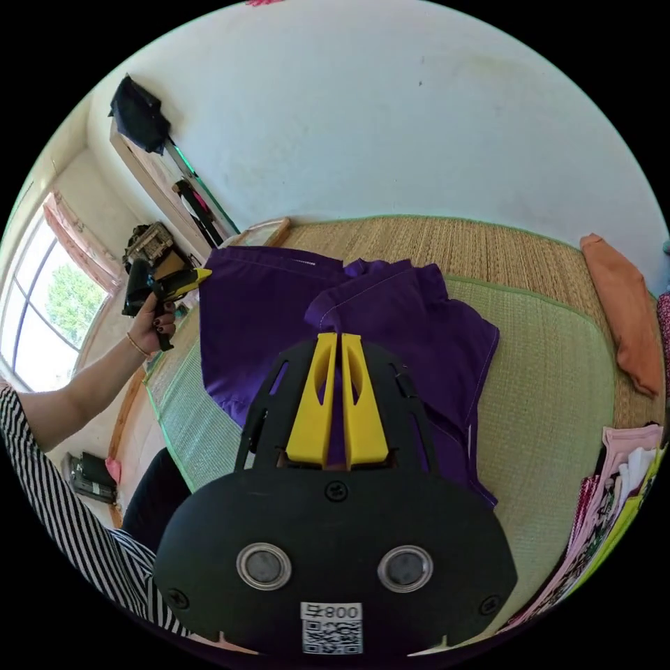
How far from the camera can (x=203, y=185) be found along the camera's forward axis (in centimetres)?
73.2

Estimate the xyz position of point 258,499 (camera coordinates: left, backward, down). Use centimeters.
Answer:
(2.2, -4.1, 4.4)

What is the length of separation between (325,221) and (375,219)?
227 millimetres

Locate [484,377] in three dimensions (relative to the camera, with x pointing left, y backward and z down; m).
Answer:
(-0.237, -0.258, 0.061)

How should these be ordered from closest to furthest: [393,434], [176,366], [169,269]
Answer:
[393,434] → [176,366] → [169,269]

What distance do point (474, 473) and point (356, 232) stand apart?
690mm

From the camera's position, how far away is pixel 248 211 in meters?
0.832

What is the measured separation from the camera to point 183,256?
171.1cm

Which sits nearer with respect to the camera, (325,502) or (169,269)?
(325,502)

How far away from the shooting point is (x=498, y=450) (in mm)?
203

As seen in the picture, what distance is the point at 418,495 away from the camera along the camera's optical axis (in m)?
0.042

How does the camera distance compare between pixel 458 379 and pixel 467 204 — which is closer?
pixel 458 379

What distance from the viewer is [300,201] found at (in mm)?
676

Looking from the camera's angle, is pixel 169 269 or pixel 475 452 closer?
pixel 475 452

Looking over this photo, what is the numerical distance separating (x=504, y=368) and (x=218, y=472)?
61.7cm

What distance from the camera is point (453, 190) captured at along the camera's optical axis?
0.395 metres

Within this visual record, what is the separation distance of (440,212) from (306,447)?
26.90 inches

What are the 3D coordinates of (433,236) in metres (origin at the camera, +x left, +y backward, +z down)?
(-0.268, -0.459, -0.286)

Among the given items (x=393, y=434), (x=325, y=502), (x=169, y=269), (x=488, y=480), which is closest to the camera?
(x=325, y=502)

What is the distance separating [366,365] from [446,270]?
41.9 centimetres

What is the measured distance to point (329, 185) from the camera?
1.846ft

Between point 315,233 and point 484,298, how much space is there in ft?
2.044

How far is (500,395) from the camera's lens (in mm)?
241
